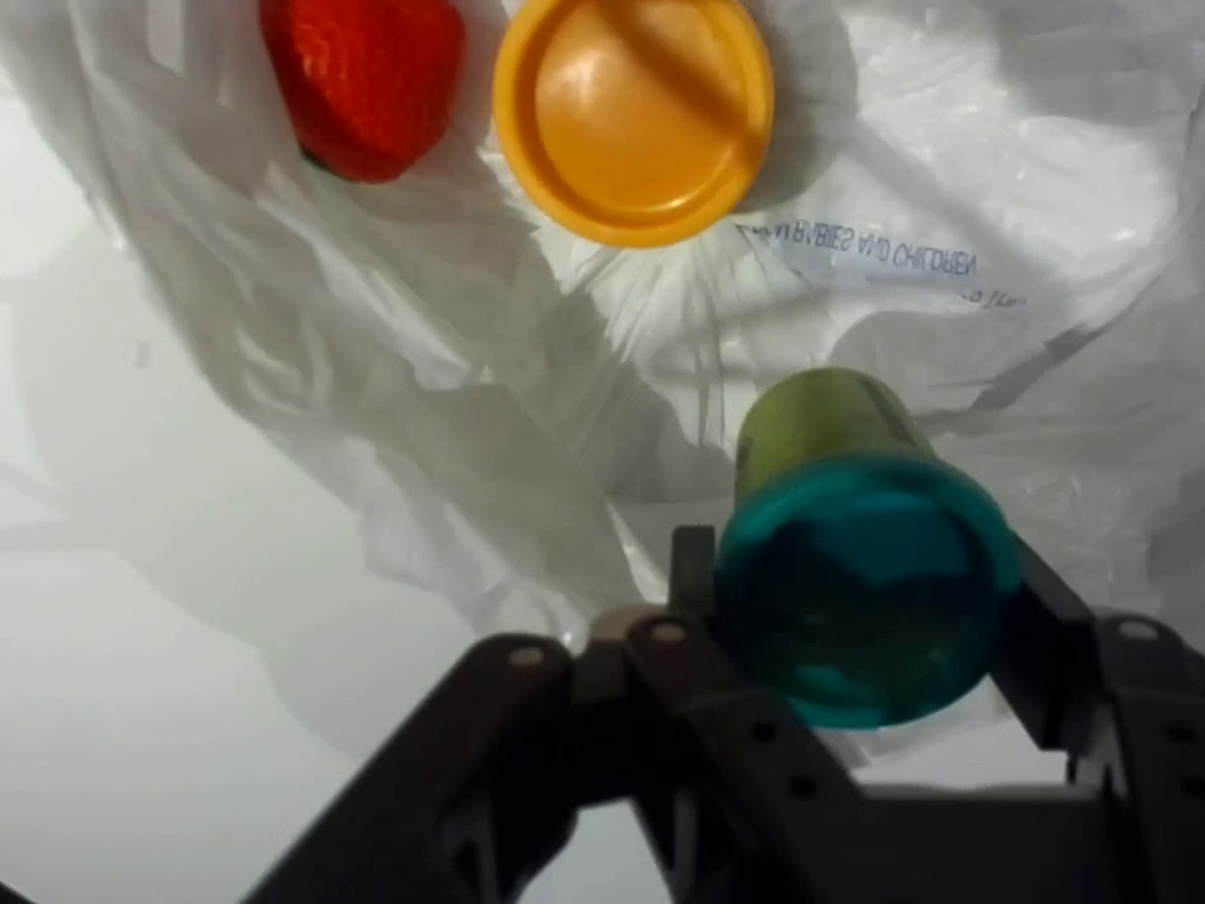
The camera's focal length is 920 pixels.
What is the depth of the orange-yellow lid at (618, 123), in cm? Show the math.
Actual span ≈ 5.0 cm
Edge pixels: (496, 123), (771, 123)
Span in the image = 771 - 496 = 275 px
Depth = focal length · actual span / span in the image = 920 · 5.0 / 275 = 16.7 cm
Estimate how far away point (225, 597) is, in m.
0.331
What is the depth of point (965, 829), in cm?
9.1
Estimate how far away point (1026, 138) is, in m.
0.206
